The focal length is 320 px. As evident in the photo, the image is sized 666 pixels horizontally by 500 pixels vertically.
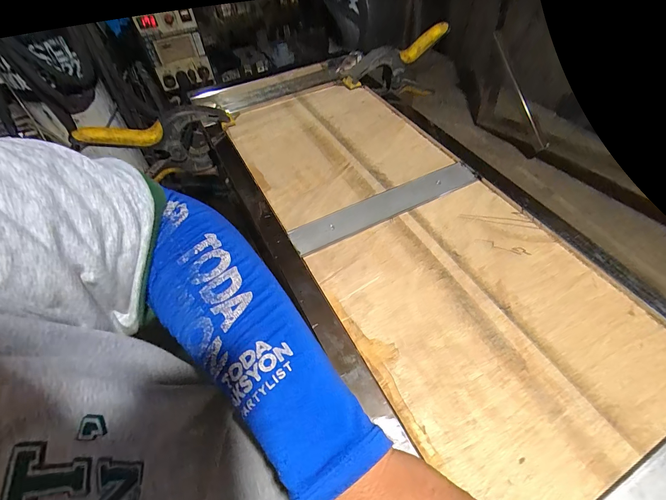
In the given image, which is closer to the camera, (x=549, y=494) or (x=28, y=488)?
(x=28, y=488)

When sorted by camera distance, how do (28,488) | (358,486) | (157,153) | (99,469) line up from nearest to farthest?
(28,488)
(99,469)
(358,486)
(157,153)

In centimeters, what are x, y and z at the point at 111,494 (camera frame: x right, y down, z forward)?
(-10.8, 12.0, 15.8)

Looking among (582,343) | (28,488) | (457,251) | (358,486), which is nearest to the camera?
(28,488)

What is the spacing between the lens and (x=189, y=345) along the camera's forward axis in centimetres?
23.4

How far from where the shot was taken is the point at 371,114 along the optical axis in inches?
20.98

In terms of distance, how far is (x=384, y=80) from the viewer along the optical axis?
66.2 cm

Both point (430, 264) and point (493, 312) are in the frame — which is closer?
point (493, 312)

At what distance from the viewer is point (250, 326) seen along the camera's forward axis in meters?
0.229

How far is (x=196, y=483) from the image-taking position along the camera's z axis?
22.2cm

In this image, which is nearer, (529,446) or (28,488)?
(28,488)

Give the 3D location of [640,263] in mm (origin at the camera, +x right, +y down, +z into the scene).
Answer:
(733, 32, 767)

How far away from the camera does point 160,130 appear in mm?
437

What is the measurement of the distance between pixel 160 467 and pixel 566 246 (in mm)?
410

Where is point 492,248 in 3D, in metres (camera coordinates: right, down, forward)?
(0.173, -0.002, 0.350)

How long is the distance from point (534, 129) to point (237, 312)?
44.38 inches

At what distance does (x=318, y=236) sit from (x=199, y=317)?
0.561ft

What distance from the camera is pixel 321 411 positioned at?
0.205 metres

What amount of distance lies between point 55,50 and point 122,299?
759mm

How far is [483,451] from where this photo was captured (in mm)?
237

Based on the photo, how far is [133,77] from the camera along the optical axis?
2.759 feet

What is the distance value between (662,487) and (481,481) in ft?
0.384

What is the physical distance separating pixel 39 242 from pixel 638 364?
43.5 centimetres
